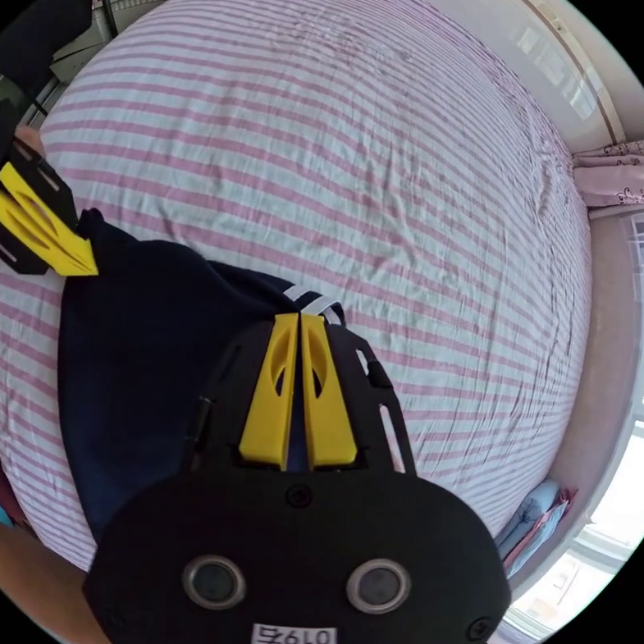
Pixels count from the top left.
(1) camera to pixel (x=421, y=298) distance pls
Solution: 32.0 centimeters.
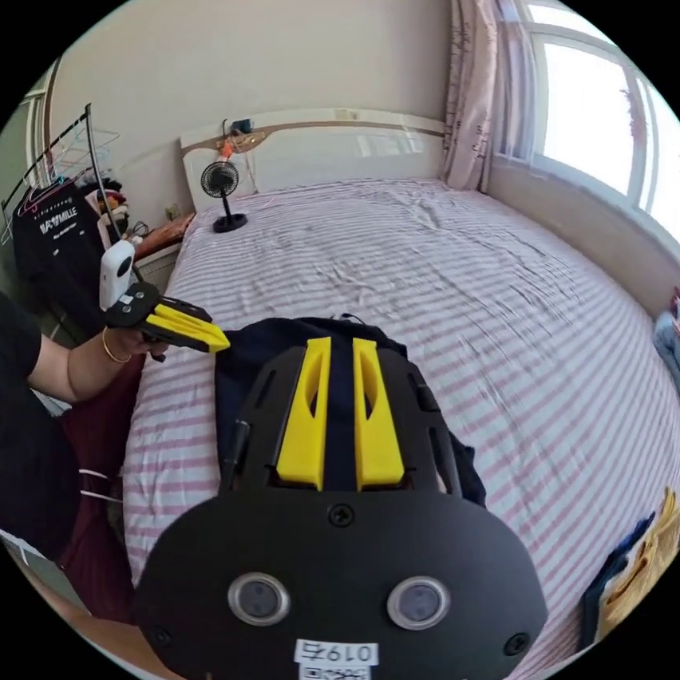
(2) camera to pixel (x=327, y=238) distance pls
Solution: 83.6 centimeters.
